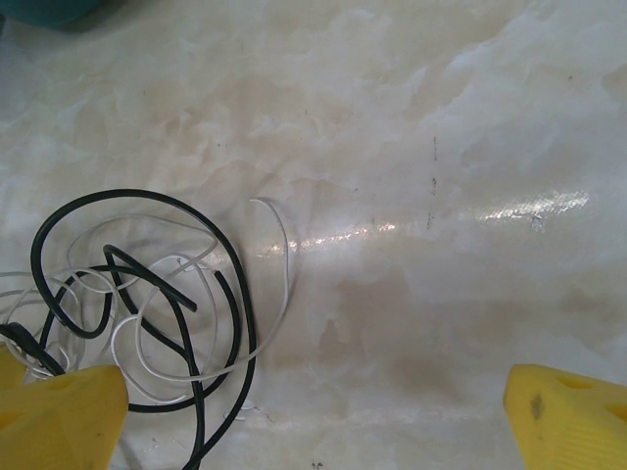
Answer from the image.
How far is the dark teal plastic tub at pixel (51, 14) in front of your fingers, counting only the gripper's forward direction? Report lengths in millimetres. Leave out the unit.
133
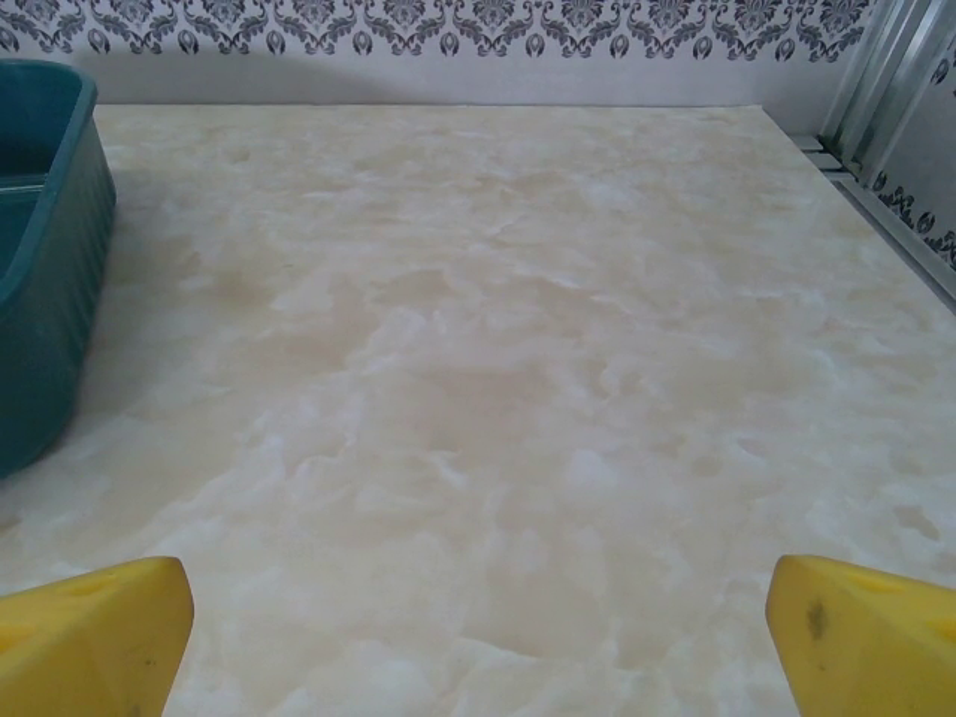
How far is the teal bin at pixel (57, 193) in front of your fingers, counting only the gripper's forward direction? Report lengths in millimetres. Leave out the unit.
144
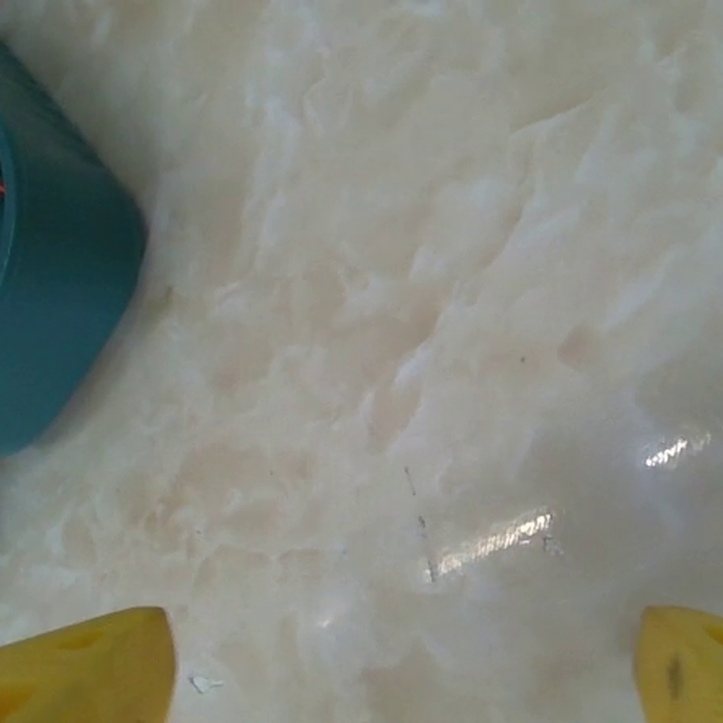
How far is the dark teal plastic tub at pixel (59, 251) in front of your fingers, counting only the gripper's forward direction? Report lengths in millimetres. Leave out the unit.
152
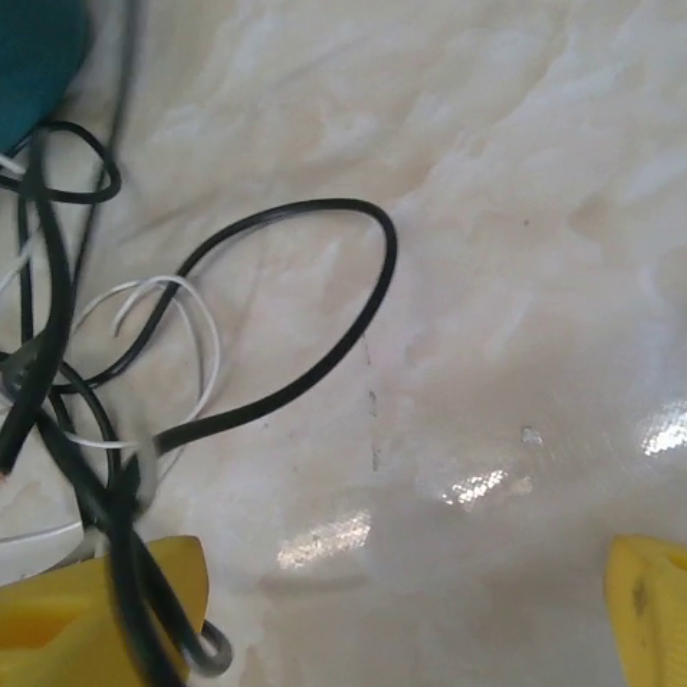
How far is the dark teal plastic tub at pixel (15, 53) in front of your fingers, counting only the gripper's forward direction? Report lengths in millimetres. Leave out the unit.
124
